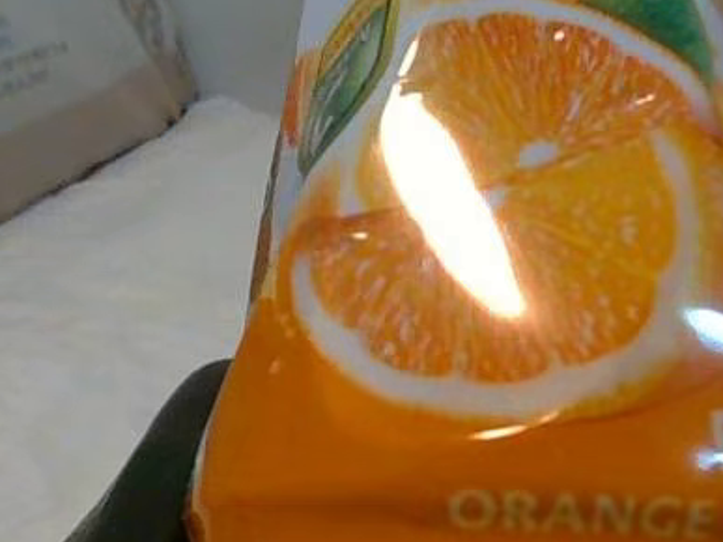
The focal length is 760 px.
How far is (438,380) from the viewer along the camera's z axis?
0.200 ft

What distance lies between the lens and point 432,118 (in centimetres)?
6.9

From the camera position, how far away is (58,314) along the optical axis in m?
0.59

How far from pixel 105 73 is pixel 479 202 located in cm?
100.7

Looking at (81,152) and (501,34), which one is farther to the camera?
(81,152)

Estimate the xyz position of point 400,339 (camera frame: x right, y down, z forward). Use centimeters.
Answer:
(0.3, 0.6, 6.2)

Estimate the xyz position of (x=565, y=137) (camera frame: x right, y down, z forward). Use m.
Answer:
(0.018, -0.011, 0.066)

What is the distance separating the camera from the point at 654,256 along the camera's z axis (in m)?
0.06

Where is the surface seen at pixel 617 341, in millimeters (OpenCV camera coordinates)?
(21, 6, 61)

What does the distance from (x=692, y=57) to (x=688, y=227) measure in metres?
0.02

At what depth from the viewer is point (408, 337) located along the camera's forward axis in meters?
0.06

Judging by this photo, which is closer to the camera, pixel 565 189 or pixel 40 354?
pixel 565 189

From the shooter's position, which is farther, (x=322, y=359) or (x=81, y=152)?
(x=81, y=152)

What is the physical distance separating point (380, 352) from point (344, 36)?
0.03 meters

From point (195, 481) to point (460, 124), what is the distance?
0.130 ft

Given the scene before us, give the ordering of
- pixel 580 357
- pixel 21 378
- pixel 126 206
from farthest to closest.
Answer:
pixel 126 206 > pixel 21 378 > pixel 580 357

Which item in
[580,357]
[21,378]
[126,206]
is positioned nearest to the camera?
[580,357]

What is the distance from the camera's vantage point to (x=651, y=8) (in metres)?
0.07

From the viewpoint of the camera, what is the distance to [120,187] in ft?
2.91

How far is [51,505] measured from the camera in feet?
1.25

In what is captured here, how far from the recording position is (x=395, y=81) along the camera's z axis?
0.07 metres
